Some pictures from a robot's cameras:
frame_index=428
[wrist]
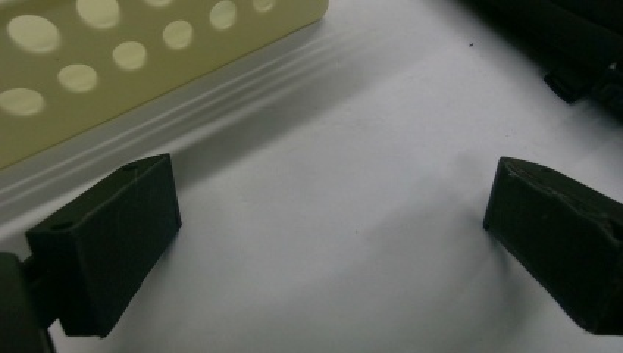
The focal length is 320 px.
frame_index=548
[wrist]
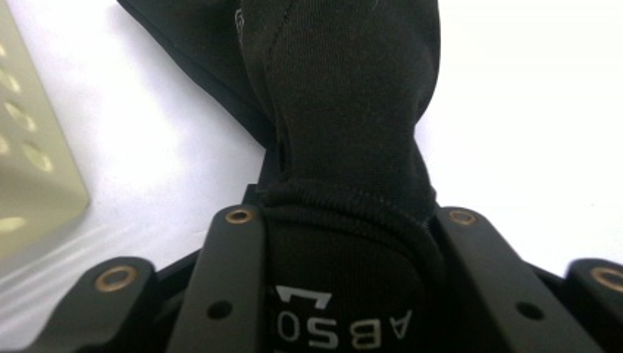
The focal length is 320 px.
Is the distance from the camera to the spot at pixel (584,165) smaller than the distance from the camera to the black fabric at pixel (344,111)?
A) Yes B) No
B
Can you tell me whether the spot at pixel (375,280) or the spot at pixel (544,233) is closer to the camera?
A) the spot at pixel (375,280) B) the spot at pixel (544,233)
A
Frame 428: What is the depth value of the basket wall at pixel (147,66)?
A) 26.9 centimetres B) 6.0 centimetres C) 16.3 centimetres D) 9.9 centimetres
D
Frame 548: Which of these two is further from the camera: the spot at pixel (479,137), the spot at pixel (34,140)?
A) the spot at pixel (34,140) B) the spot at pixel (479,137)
B
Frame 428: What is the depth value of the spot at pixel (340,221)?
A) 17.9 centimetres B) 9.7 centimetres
B
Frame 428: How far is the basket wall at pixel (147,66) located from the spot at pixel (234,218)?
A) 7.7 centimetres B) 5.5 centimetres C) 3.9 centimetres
B
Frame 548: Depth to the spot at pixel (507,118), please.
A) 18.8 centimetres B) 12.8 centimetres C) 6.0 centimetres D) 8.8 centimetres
B
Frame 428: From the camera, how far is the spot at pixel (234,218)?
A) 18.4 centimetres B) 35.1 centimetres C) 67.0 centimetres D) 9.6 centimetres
D
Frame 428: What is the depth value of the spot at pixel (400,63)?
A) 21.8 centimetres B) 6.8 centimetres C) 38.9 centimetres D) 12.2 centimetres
D
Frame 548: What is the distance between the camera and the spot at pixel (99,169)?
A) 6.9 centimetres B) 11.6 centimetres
B
